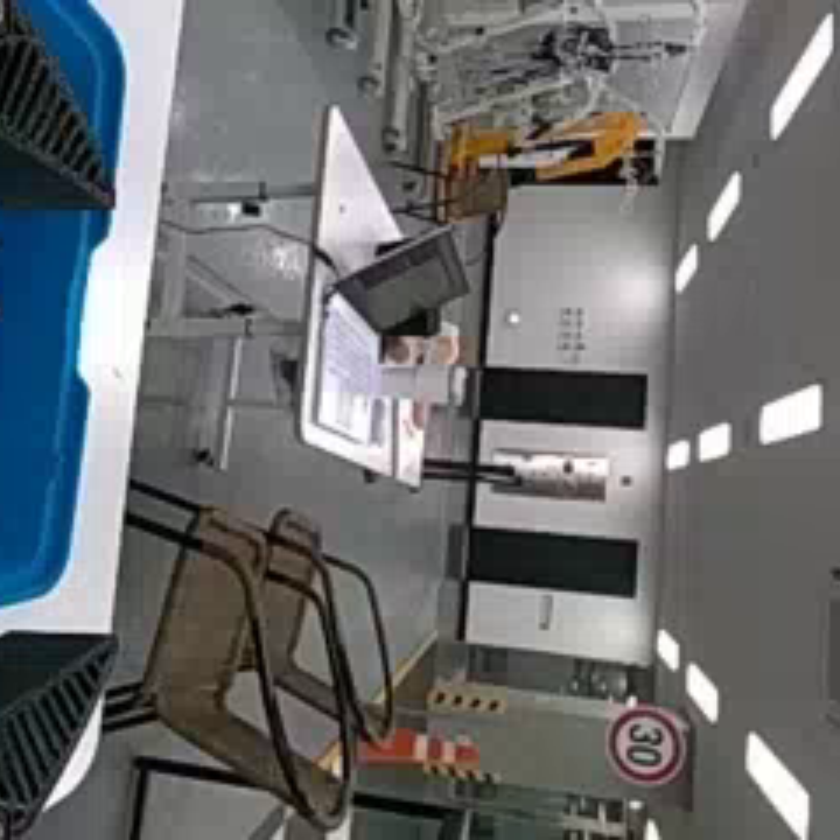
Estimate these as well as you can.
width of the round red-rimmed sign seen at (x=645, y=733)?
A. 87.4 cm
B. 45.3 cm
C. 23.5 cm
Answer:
B
